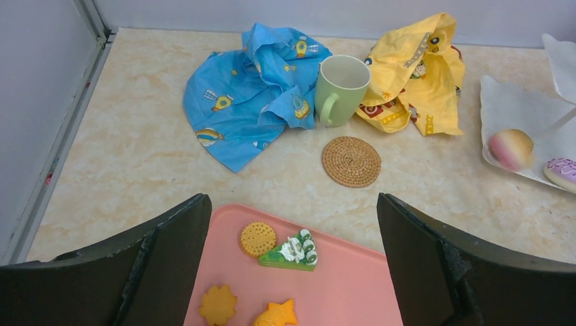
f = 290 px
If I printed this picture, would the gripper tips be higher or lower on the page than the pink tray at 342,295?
higher
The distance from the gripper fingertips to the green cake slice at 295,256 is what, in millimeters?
223 millimeters
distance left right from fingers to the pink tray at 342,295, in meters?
right: 0.063 meters
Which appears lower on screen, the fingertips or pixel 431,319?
pixel 431,319
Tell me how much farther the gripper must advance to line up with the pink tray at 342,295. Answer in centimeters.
2.9 centimeters
